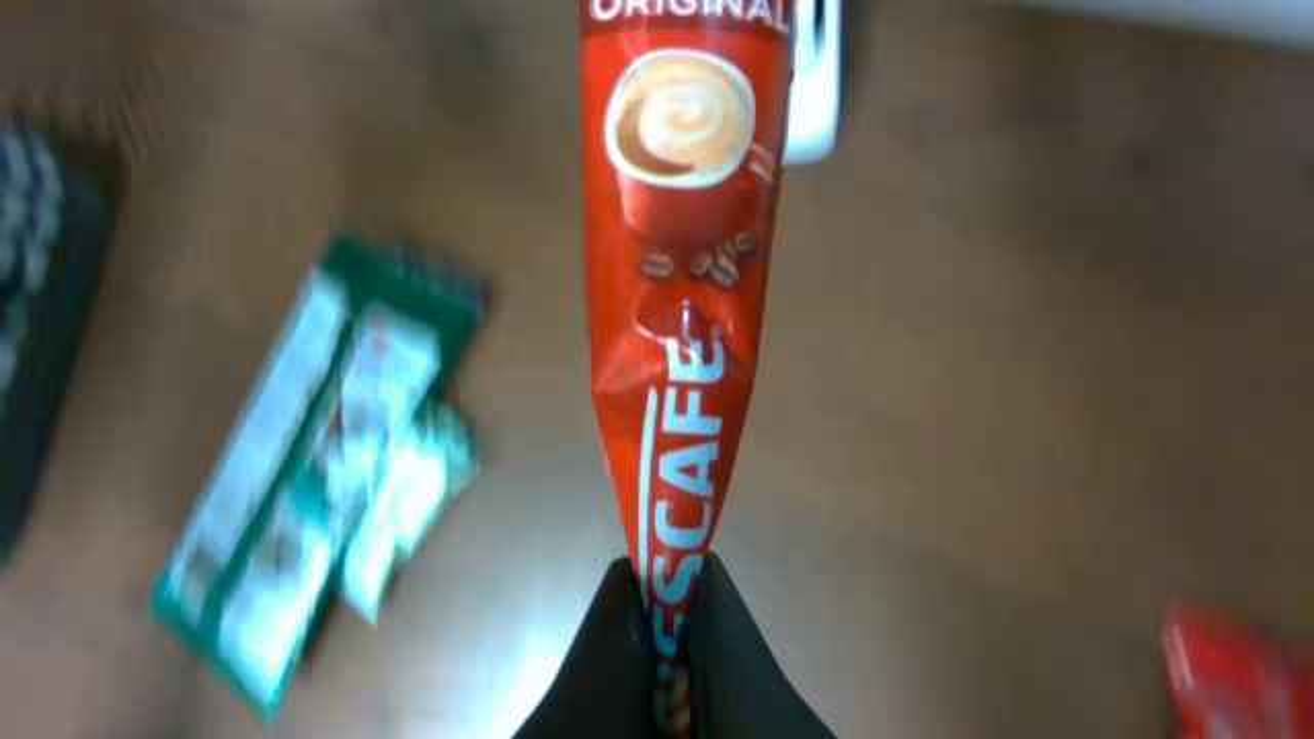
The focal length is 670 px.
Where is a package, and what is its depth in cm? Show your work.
Location: (384, 315)
Edges: (206, 657), (413, 260)
Apparent size = sqrt((413 - 206)**2 + (657 - 260)**2) = 448 px
True size ~ 30.7 cm
Depth = focal length * true size / apparent size = 670 * 30.7 / 448 = 45.9 cm
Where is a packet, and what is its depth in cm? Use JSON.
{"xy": [686, 58], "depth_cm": 7.6}
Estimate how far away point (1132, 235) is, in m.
0.39
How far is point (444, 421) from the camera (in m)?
0.43
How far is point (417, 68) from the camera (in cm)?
48.6
